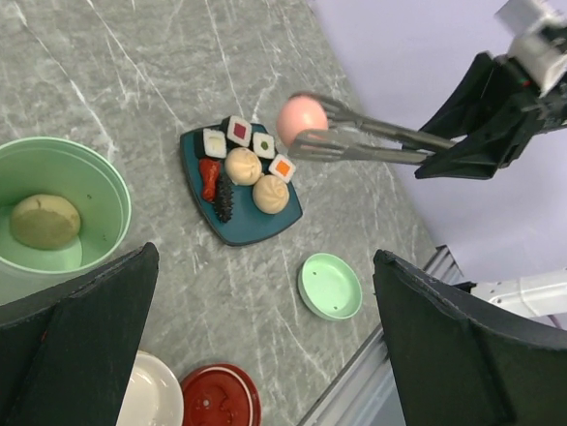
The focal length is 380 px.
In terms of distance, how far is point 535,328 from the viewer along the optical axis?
7.5 cm

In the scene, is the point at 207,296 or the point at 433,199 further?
the point at 433,199

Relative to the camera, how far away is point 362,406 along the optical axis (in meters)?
0.601

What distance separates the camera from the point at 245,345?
503 millimetres

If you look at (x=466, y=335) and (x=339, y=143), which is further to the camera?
(x=339, y=143)

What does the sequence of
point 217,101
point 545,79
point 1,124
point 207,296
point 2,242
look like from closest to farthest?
point 545,79 → point 2,242 → point 1,124 → point 207,296 → point 217,101

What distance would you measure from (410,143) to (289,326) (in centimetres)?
31.5

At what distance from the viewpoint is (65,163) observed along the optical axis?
0.307 m

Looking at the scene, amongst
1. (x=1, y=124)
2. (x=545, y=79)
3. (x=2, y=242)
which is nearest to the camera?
(x=545, y=79)

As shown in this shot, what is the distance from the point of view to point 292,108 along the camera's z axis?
13.47 inches

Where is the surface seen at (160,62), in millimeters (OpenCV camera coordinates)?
(-186, -227, 565)

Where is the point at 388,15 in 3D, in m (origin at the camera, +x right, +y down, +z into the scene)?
(0.241, -0.455, 0.866)

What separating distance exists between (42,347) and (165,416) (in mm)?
353

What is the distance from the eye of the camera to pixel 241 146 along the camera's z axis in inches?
22.56

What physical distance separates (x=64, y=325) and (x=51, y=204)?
0.308m

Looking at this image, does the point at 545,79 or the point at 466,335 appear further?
the point at 545,79

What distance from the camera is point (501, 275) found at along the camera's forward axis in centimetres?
90.8

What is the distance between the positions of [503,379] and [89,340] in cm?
9.5

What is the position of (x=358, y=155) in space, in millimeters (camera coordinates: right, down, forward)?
(71, -54, 358)

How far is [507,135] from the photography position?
352mm

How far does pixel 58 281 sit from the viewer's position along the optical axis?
10.66 inches

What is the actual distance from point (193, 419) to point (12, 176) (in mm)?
313

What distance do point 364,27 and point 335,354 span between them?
748 millimetres
